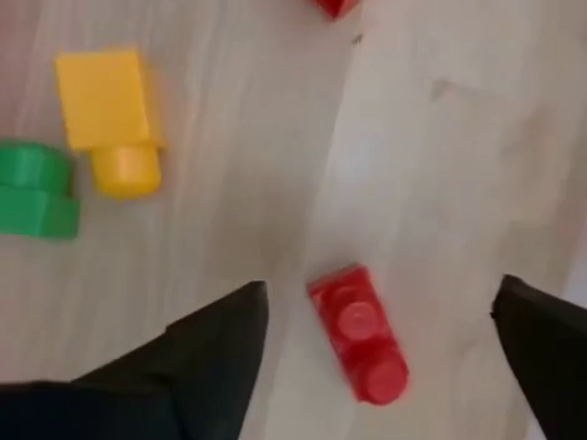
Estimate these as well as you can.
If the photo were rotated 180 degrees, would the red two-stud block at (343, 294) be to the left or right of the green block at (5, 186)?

left

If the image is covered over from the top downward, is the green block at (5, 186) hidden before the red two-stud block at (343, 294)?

yes

